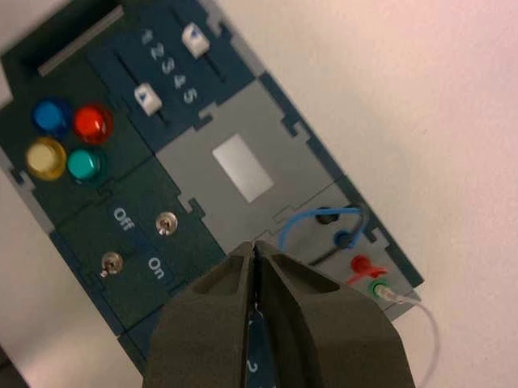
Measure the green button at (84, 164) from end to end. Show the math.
True span ~ 2.5 cm
Edges: (84, 149), (84, 181)
Span in pixels = 181 - 149 = 32 px
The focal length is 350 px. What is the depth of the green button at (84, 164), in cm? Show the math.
Depth = focal length * true span / span in pixels = 350 * 2.5 / 32 = 27.3 cm
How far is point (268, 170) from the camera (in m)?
0.263
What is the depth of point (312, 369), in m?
0.070
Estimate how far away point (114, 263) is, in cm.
26.8
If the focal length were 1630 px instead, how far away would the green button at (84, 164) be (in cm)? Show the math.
Depth = focal length * true span / span in pixels = 1630 * 2.5 / 32 = 127.3 cm
